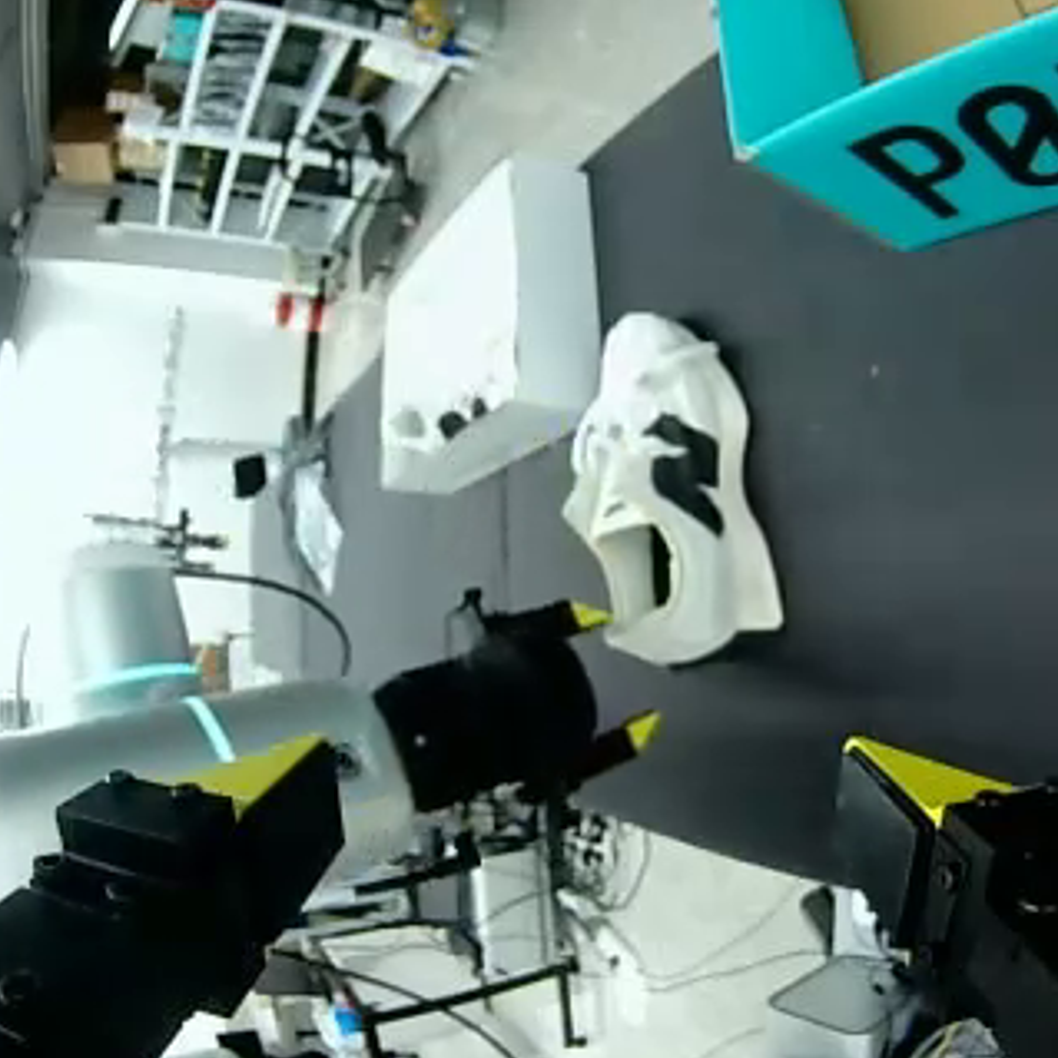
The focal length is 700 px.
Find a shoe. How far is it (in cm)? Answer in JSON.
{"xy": [658, 502], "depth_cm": 47.8}
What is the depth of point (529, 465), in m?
0.797
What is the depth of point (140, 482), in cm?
413.9
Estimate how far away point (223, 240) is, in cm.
462.4
